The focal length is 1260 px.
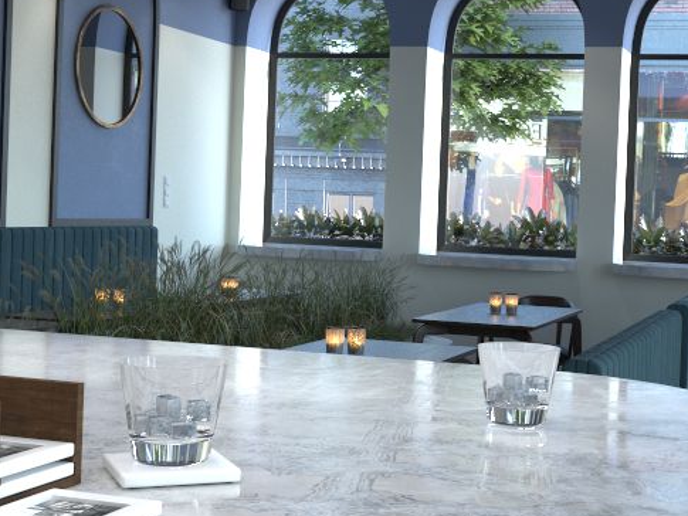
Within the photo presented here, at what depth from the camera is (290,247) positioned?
34.1 ft

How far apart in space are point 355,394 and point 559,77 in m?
8.74

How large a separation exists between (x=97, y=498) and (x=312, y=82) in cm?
1009

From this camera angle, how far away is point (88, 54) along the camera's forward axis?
874 cm

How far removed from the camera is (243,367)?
2.15 metres

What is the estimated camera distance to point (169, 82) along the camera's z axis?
9.80 metres

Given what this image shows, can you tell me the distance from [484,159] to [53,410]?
944 cm

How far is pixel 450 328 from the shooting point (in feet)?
23.2

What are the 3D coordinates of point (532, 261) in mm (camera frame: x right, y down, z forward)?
(1451, 27, 9594)

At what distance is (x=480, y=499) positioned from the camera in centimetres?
123

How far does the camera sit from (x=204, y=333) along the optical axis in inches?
229

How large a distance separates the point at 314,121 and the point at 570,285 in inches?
110

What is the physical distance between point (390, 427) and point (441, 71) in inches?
361

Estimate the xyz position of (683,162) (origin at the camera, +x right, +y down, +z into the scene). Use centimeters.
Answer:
(273, -77, 993)

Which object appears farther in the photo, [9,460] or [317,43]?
[317,43]

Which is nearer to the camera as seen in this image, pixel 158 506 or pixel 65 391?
pixel 158 506

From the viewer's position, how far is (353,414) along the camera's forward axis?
1.71m

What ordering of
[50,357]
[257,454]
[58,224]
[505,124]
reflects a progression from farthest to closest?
1. [505,124]
2. [58,224]
3. [50,357]
4. [257,454]

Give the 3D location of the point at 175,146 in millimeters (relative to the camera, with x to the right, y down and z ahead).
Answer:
(-1307, -870, 9939)

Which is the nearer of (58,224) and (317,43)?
(58,224)

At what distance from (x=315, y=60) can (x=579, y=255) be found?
9.86 feet

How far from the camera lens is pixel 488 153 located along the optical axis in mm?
10518

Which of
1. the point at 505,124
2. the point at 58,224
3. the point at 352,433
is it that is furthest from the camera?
the point at 505,124
